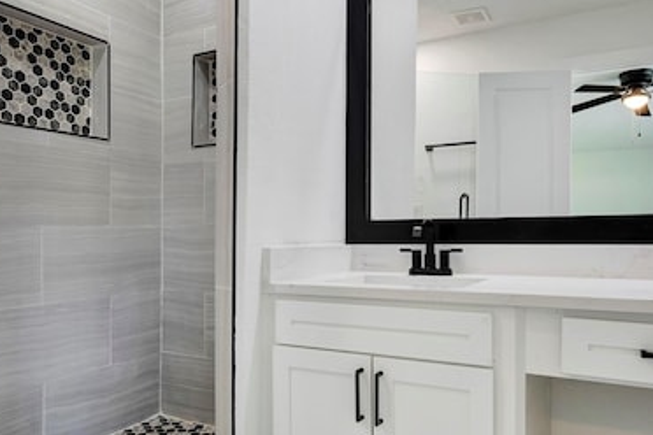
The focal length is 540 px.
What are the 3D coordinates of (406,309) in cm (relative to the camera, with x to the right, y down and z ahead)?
(23, 26, 151)

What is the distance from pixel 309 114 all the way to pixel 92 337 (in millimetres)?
1369

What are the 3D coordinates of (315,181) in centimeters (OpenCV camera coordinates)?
(-4, -14, 207)

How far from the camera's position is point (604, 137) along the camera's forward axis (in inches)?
70.4

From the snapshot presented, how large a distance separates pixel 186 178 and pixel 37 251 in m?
0.75

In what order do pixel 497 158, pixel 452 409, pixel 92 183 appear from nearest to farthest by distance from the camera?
pixel 452 409, pixel 497 158, pixel 92 183

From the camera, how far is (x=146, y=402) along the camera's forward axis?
2.63 metres

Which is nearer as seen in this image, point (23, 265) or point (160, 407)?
point (23, 265)

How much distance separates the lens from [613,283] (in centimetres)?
163

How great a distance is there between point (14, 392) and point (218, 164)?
1.23 meters

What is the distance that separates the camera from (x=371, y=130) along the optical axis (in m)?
2.23

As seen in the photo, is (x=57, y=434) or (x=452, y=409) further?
(x=57, y=434)

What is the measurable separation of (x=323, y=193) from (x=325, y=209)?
0.06 metres

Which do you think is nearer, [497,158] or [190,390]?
[497,158]

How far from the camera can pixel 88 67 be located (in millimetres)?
2446

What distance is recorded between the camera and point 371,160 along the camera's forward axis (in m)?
2.22

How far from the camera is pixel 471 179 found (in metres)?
2.03

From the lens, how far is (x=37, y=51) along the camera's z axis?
223 cm

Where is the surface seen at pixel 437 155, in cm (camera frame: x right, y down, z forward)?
(43, -24, 208)

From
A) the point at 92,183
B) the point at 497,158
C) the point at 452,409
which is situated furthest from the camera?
the point at 92,183

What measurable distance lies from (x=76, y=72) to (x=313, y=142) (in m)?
1.14

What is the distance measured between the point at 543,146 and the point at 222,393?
138 cm

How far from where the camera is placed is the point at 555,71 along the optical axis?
1.90 m
